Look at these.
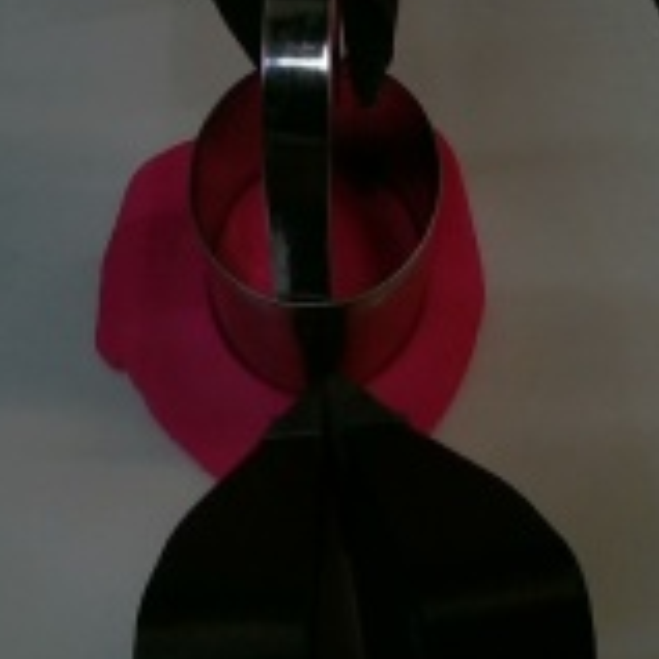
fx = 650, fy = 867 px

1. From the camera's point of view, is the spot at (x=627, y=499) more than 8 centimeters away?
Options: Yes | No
Yes
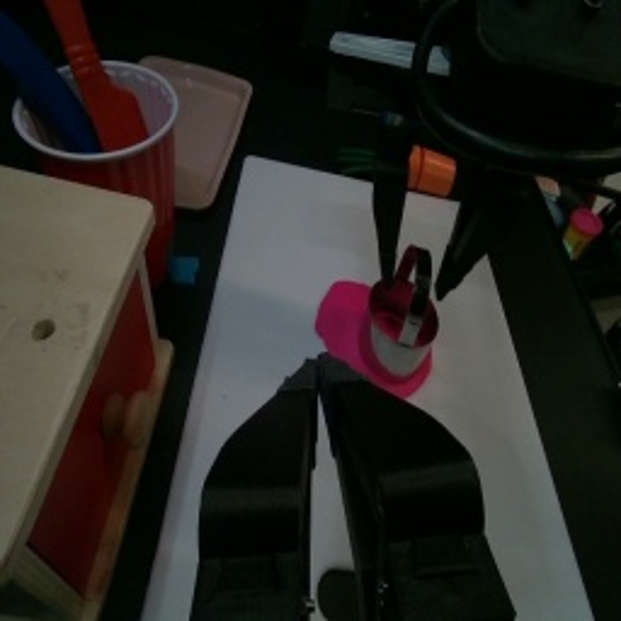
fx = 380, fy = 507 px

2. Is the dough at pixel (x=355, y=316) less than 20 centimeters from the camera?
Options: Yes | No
No
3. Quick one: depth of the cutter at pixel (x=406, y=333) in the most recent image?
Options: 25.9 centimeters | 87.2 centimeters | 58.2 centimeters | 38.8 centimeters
25.9 centimeters
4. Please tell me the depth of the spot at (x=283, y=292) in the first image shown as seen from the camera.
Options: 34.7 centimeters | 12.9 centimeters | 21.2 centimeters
12.9 centimeters
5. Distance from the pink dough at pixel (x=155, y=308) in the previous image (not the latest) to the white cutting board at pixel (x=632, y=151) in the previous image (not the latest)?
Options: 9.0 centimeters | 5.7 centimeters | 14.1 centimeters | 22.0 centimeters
14.1 centimeters
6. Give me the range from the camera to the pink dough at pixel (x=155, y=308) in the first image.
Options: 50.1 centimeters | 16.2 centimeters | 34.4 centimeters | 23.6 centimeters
16.2 centimeters
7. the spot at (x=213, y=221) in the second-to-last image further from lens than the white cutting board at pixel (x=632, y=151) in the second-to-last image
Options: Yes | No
No
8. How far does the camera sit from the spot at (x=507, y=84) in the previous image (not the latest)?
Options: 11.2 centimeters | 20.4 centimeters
20.4 centimeters
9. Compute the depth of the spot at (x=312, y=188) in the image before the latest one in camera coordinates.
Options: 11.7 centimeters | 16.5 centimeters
11.7 centimeters
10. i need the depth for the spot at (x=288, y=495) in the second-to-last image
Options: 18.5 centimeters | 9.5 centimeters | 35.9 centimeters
9.5 centimeters
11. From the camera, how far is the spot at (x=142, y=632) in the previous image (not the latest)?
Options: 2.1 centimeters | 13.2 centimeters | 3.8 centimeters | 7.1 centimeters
7.1 centimeters
